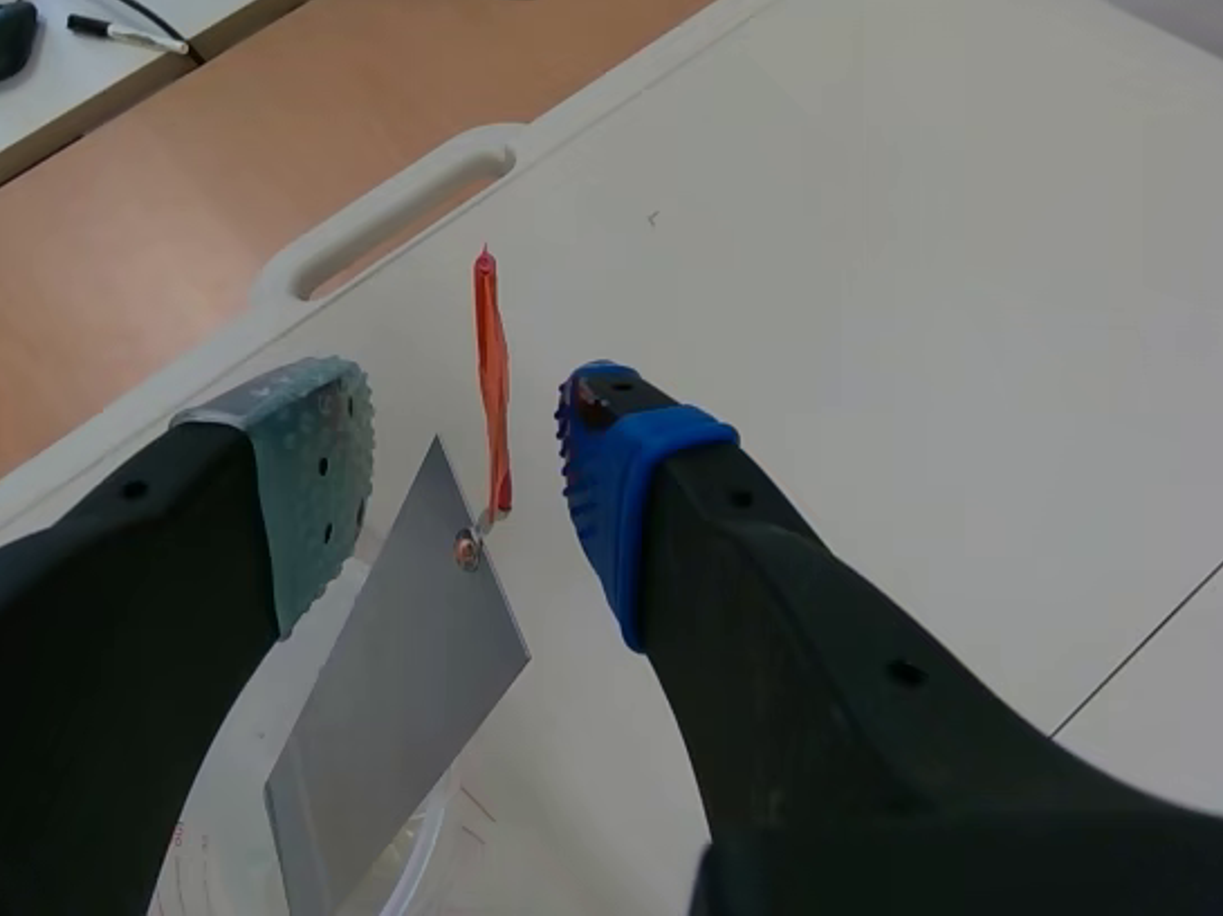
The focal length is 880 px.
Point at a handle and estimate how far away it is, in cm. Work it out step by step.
Position in the image: (481, 153)
Endpoints: (253, 298), (523, 129)
Span in pixels = sqrt((523 - 253)**2 + (298 - 129)**2) = 319 px
Physical span ~ 12.8 cm
Distance from the camera = focal length * physical span / span in pixels = 880 * 12.8 / 319 = 35.3 cm
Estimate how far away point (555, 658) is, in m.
0.258
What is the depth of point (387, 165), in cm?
67.8
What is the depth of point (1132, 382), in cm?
27.3
